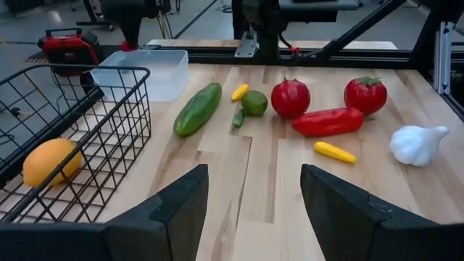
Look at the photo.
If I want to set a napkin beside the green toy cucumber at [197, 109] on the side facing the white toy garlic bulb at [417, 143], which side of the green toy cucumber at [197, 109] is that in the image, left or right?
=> Right
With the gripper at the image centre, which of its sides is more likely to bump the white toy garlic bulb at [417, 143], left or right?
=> Right
